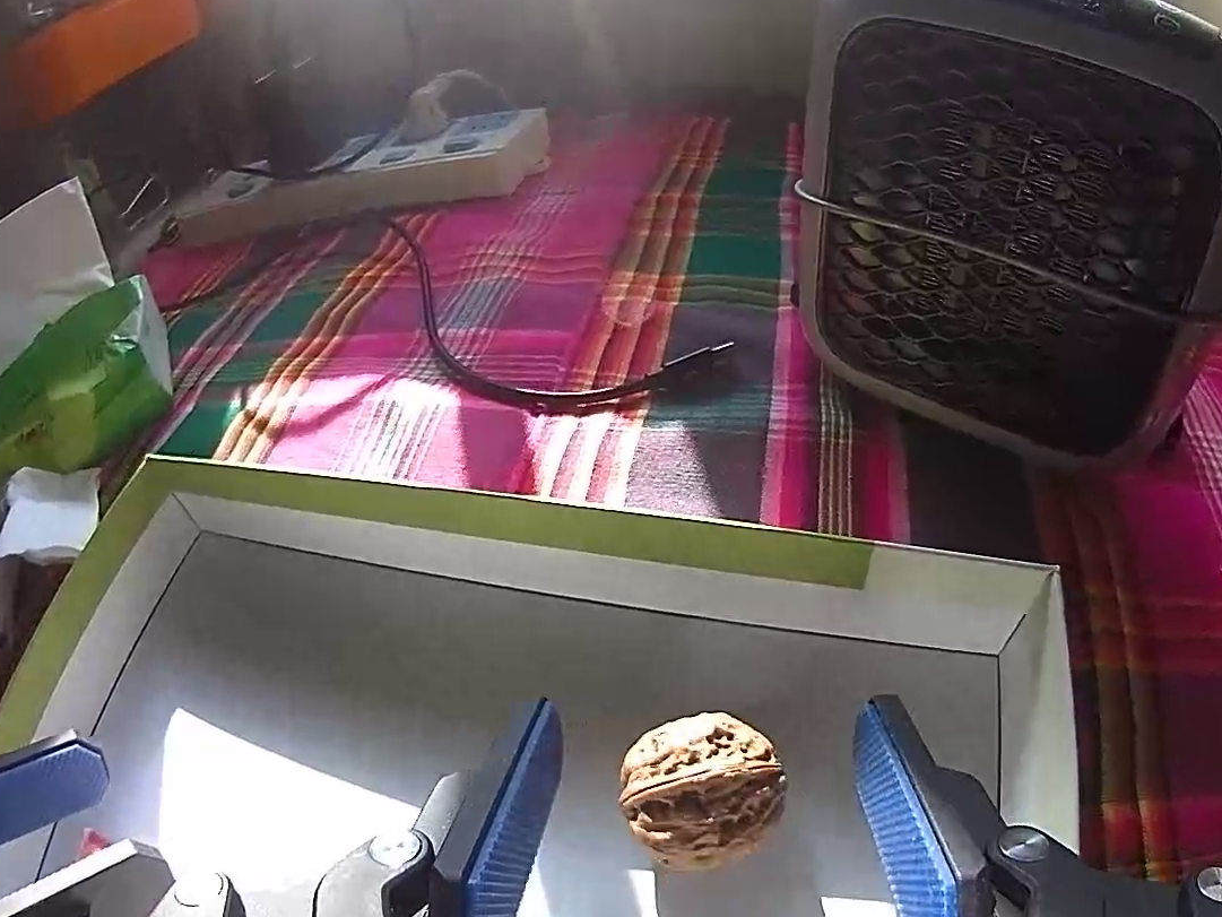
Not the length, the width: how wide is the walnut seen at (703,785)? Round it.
Around 3 centimeters.
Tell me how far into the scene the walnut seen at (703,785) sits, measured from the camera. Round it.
Around 12 centimeters.
